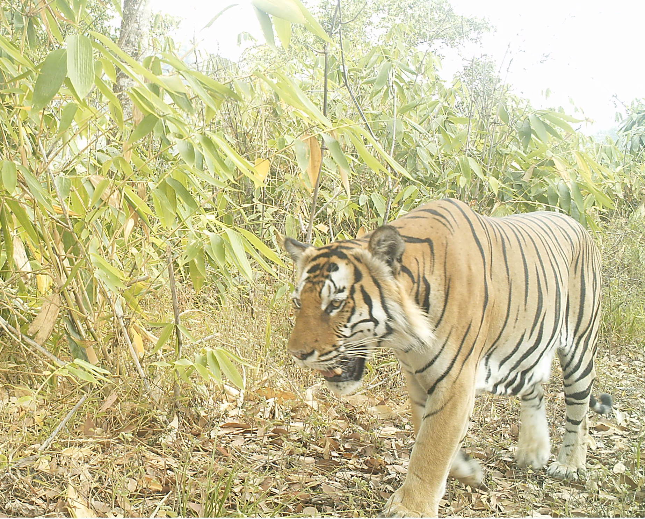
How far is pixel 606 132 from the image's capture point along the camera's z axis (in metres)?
8.21

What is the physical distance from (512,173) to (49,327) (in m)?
3.47

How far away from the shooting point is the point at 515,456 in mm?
3246

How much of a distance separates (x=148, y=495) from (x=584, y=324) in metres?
2.29

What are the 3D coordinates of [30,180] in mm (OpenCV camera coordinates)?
(-1078, -293, 2275)

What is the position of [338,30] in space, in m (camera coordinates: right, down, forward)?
(0.11, -1.52, 4.09)

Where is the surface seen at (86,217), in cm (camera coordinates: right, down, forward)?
(-101, -18, 264)

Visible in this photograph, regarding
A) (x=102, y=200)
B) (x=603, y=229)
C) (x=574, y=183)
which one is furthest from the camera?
(x=603, y=229)

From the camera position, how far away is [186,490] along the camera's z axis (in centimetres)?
247

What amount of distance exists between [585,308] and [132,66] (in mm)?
2546

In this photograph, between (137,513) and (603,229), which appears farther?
(603,229)

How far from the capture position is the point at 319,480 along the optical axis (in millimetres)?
2816

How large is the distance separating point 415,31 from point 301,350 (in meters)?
3.73

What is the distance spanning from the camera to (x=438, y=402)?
2.47 meters

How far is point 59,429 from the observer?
9.01 ft

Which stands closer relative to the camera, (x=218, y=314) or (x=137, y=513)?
(x=137, y=513)

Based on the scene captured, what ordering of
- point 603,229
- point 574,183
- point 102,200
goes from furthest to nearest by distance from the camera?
point 603,229 > point 574,183 > point 102,200

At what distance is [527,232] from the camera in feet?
10.2

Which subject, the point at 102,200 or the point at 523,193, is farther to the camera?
the point at 523,193

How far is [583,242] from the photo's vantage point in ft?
11.1

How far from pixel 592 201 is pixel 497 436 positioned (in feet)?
7.32

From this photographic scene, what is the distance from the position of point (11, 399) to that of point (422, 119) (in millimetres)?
3328

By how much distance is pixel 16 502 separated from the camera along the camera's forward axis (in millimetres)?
2424
